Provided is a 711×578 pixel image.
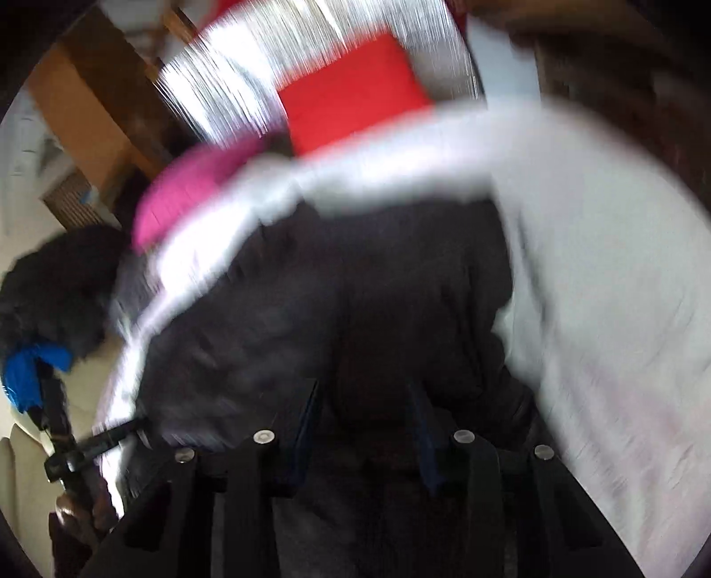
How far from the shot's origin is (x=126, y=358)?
0.481 meters

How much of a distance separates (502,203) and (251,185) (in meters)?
0.516

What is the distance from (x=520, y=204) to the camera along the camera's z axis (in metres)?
0.232

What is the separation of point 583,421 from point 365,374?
0.457 feet

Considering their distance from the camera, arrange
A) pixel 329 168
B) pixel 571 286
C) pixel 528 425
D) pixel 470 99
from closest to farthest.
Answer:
pixel 528 425 < pixel 571 286 < pixel 329 168 < pixel 470 99

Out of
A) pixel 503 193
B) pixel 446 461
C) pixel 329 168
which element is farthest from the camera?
pixel 329 168

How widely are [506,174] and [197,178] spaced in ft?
2.051

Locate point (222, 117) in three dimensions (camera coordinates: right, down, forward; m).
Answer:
(-0.494, -0.703, 0.705)

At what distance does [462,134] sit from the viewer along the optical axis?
36.6 centimetres

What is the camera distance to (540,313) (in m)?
0.166

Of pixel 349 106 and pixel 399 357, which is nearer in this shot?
pixel 399 357

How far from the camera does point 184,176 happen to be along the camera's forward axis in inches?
20.23

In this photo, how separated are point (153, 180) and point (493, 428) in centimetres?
113.7

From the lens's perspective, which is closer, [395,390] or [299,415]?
[299,415]

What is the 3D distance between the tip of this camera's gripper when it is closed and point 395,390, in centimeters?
2.4

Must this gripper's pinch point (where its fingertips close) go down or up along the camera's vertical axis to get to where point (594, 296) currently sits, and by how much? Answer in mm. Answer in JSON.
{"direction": "up", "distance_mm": 48}

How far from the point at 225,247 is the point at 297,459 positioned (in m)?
0.529

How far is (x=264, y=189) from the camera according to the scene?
0.522m

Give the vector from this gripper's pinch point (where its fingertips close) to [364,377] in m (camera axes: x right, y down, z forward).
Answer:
(0.001, 0.001, 0.026)

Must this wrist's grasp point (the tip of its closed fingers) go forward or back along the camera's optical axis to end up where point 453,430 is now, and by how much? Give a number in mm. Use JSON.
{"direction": "back", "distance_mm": 48}

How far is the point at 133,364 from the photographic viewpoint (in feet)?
1.390

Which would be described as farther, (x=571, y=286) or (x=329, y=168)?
(x=329, y=168)

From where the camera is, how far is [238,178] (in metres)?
0.575

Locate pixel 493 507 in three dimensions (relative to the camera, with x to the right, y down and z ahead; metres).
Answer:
(0.031, 0.046, 0.047)

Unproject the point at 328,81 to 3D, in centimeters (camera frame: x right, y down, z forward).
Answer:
(-8.6, -63.3, 54.6)

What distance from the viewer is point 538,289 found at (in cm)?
17.6

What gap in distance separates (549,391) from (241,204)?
60.0 centimetres
